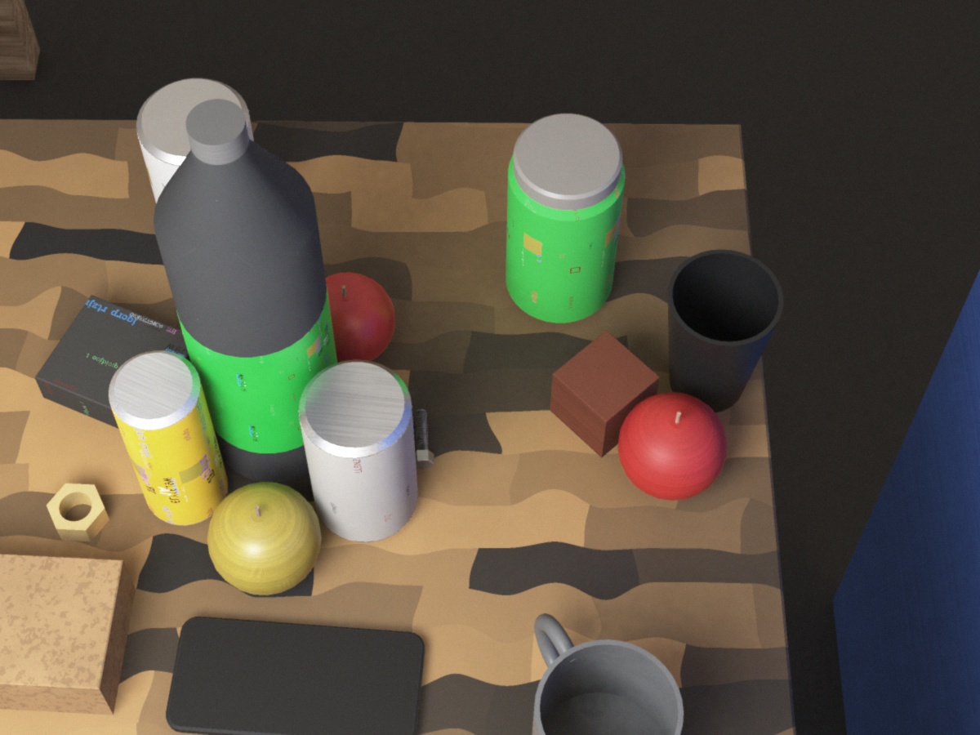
**Question:** What distance is the can at pixel (360, 449) from the camera at?
**Answer:** It's roughly 976 mm from the lens.

**Question:** distance camera the jar at pixel (563, 217)
**Answer:** Its depth is about 1056 mm.

**Question:** If I drew a straight line from the can at pixel (360, 449) to the jar at pixel (563, 217), how long would it be?
**Answer:** Around 202 mm.

**Question:** How far does the camera sit from the nut at pixel (72, 499)?
**Answer:** Roughly 1083 mm.

**Question:** Taking depth into account, what's the distance between the cup at pixel (720, 313) and the nut at pixel (72, 499)?
**Answer:** That's roughly 436 mm.

**Question:** Determine the distance from pixel (785, 102) to pixel (378, 355).
**Answer:** That's roughly 1443 mm.

**Question:** Which is the far one, pixel (86, 291) or pixel (197, 376)?
**Answer:** I think pixel (86, 291).

**Question:** From this vantage point, how far off is the cup at pixel (720, 313)?
**Answer:** The cup at pixel (720, 313) sits about 1117 mm away.

